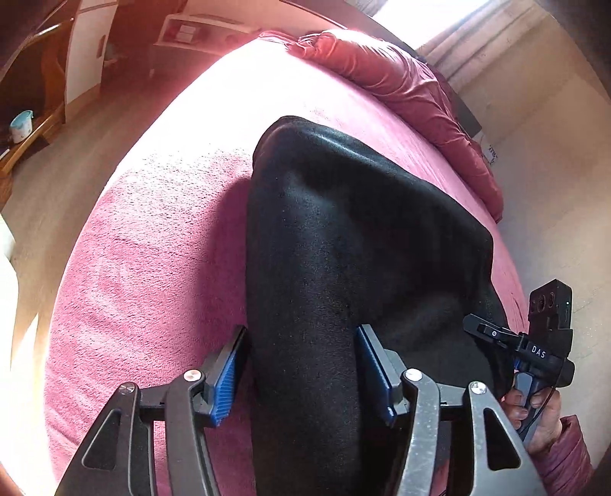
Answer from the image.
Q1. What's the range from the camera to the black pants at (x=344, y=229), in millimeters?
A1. 130 mm.

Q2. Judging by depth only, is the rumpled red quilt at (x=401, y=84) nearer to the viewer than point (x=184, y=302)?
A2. Nope.

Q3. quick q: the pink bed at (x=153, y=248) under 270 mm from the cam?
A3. Yep.

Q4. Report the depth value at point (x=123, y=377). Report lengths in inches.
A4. 3.4 in.

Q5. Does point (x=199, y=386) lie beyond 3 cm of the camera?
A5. Yep.

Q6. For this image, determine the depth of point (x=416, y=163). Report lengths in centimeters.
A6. 46.7 cm.

